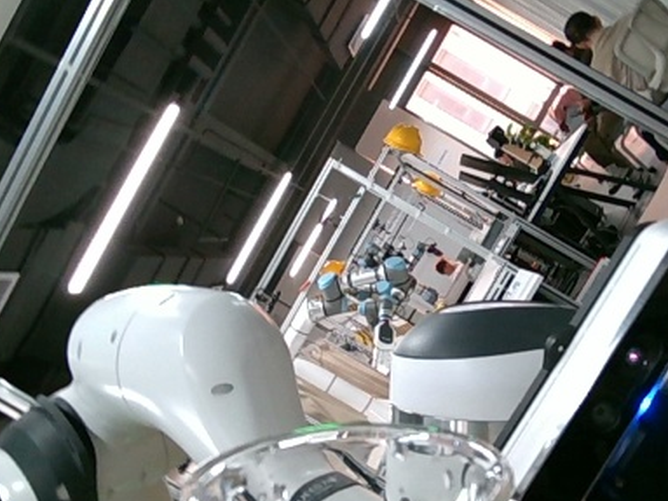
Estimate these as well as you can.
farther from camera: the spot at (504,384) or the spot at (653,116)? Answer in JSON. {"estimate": "spot at (653,116)"}
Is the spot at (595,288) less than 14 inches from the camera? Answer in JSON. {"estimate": true}
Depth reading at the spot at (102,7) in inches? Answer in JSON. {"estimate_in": 56.2}
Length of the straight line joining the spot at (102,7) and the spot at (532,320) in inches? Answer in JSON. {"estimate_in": 53.3}
